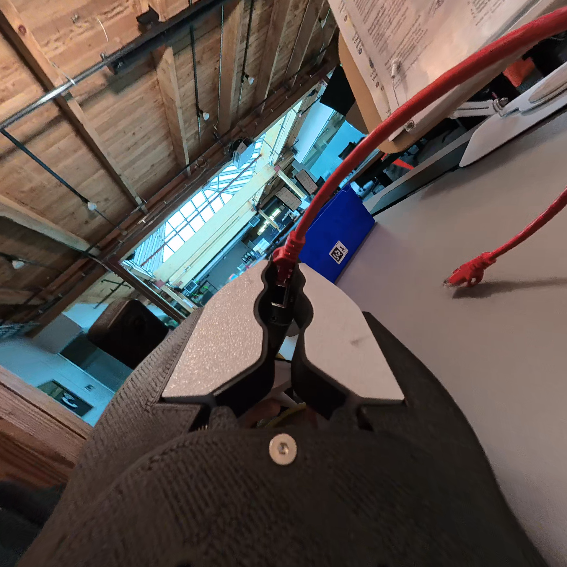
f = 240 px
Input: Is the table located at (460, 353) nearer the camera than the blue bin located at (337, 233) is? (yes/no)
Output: yes
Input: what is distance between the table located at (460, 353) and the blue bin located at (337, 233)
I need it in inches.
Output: 13.5 inches
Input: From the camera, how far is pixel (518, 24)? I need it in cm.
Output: 21.6 centimeters
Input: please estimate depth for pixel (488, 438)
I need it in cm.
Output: 11.3 centimeters
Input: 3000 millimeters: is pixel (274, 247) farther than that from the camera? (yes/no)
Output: yes
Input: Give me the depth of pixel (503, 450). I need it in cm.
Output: 10.6 centimeters
